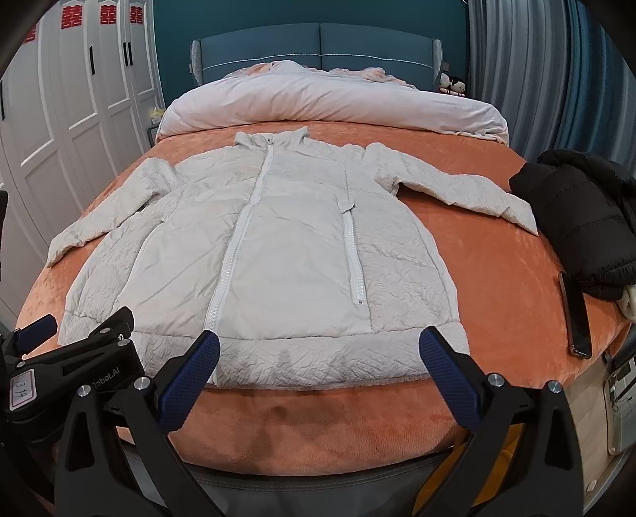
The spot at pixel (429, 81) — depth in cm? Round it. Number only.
135

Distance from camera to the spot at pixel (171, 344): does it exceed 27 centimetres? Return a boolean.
False

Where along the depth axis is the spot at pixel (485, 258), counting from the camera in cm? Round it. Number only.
28

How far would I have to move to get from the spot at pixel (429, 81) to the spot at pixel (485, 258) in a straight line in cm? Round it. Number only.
183

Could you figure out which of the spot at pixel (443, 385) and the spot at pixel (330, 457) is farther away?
spot at pixel (330, 457)

